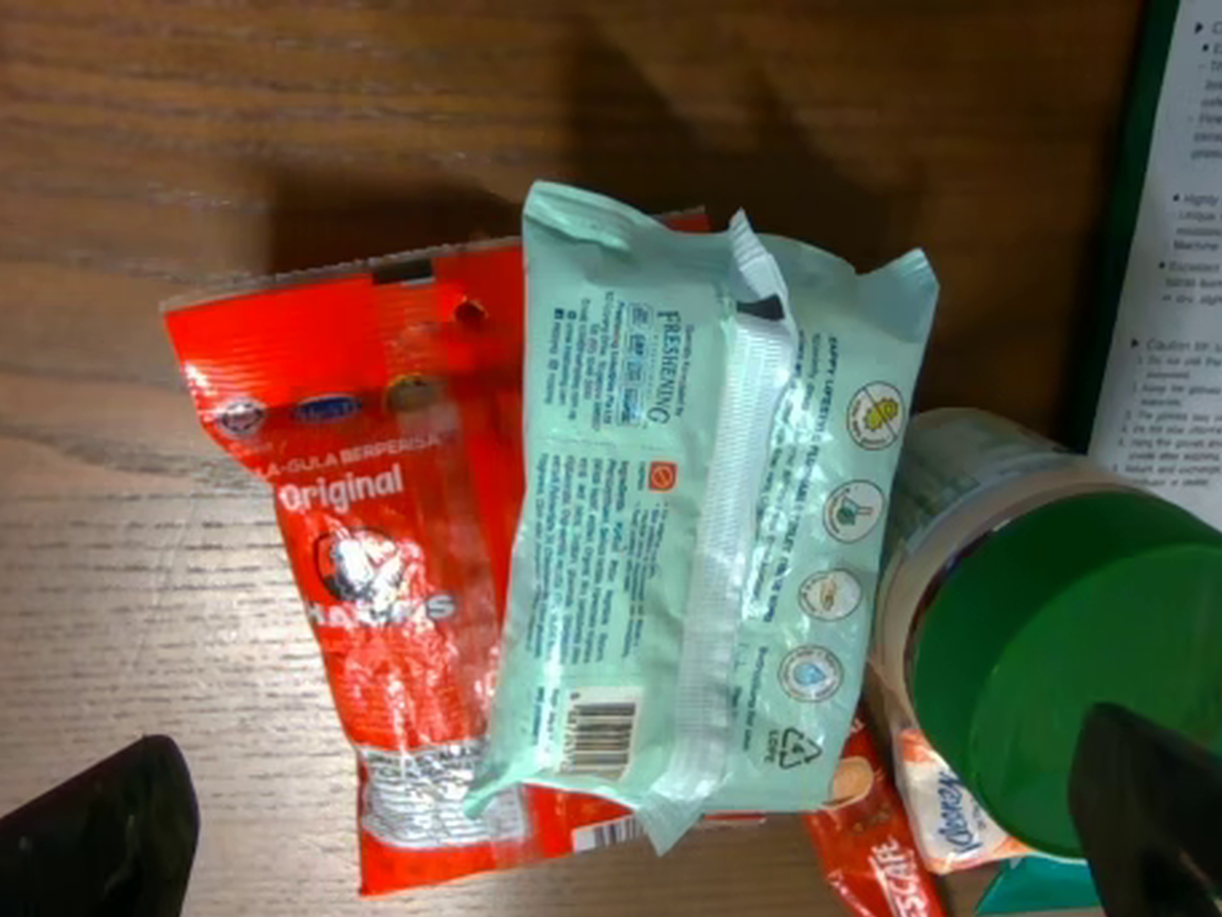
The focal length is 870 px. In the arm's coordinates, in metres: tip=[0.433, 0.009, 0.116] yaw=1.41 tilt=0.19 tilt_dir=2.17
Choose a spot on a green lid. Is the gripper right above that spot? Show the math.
Green lid: at (1105, 604)
Spot straight below the gripper: (559, 546)
Error right in the image ≈ 0.088 m
Error up in the image ≈ -0.001 m
Image right, in the arm's axes = (cos(yaw), sin(yaw)) = (cos(1.41), sin(1.41)) = (0.160, 0.987)
Image up, in the arm's axes = (-sin(yaw), cos(yaw)) = (-0.987, 0.160)
Move = error right · image right + error up · image up = 0.088 · (0.160, 0.987) + (-0.001) · (-0.987, 0.160) = (0.015, 0.087) m
Target = tip + move = (0.433, 0.009) + (0.015, 0.087) = (0.448, 0.096) m
Length of the move = √(0.015² + 0.087²) = 0.088 m
Lined up (within 0.02 m)? 0.088 ≥ 0.02, so no
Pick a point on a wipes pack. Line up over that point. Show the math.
Wipes pack: at (722, 357)
Spot straight below the gripper: (559, 546)
Error right in the image ≈ 0.031 m
Error up in the image ≈ 0.035 m
Image right, in the arm's axes = (cos(yaw), sin(yaw)) = (cos(1.41), sin(1.41)) = (0.160, 0.987)
Image up, in the arm's axes = (-sin(yaw), cos(yaw)) = (-0.987, 0.160)
Move = error right · image right + error up · image up = 0.031 · (0.160, 0.987) + 0.035 · (-0.987, 0.160) = (-0.030, 0.036) m
Target = tip + move = (0.433, 0.009) + (-0.030, 0.036) = (0.403, 0.045) m
Length of the move = √((-0.030)² + 0.036²) = 0.047 m
Lined up before moving (within 0.02 m)? 0.047 ≥ 0.02, so no
